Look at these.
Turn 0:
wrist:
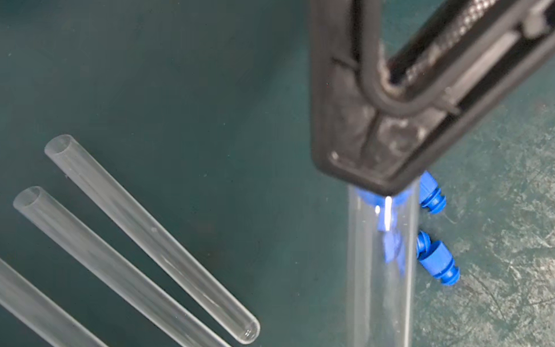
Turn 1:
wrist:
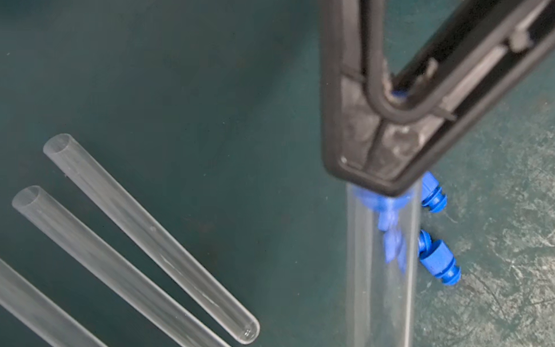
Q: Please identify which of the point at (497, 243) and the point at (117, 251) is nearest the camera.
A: the point at (497, 243)
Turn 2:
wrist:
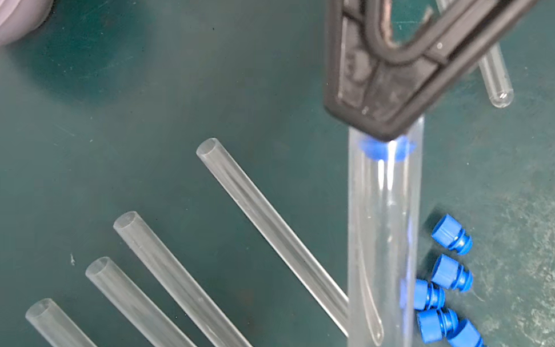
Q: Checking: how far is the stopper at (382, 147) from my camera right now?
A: roughly 6.8 cm
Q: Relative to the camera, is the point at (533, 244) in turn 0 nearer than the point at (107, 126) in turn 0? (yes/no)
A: yes
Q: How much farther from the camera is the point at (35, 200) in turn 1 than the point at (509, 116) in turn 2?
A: 6.0 cm
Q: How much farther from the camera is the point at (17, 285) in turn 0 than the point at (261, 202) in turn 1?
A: 3.3 cm
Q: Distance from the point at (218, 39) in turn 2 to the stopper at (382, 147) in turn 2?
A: roughly 22.9 cm
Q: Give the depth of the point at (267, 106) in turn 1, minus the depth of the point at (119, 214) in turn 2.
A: -5.8 cm
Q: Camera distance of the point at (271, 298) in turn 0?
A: roughly 21.7 cm
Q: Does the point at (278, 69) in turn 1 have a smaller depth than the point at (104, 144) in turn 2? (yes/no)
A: yes
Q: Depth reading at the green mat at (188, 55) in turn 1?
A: roughly 23.9 cm
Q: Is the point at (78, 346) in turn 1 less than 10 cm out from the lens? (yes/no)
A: no
